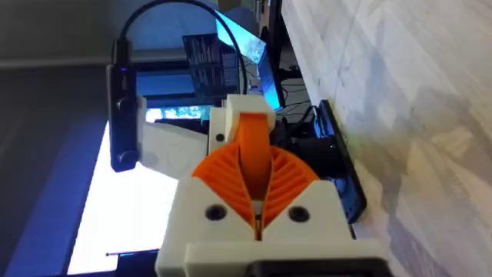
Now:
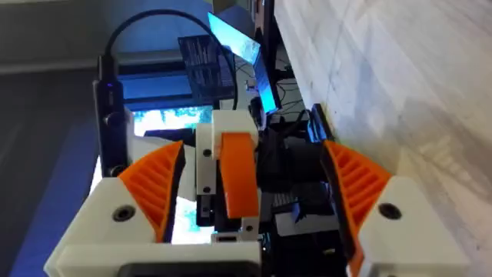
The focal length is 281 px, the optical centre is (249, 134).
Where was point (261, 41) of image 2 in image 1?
[267, 40]
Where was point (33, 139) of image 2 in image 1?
[34, 134]
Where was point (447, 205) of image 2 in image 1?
[459, 195]
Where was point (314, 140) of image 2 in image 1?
[320, 136]
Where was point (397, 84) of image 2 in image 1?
[410, 76]
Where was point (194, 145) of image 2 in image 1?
[206, 132]
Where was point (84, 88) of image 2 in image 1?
[86, 85]
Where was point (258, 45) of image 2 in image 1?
[264, 43]
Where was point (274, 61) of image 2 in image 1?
[278, 62]
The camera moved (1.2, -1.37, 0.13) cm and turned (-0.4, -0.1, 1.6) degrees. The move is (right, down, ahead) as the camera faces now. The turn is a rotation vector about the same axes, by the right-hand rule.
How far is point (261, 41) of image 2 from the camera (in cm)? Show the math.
Same point in image 1: (267, 40)
Lens distortion: small
With the camera's turn undone = (267, 40) rotated by (0.4, 0.1, -1.6) degrees = (265, 37)
Disparity in x = 265 − 261 = 4 px, too small to triangulate
Estimated depth ≈ 97.5 cm
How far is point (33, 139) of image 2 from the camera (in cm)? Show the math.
Same point in image 1: (34, 134)
Lens distortion: small
With the camera's turn undone = (34, 134) rotated by (0.4, 0.1, -1.6) degrees = (35, 138)
Disparity in x = 35 − 33 = 2 px, too small to triangulate
Estimated depth ≈ 258.1 cm
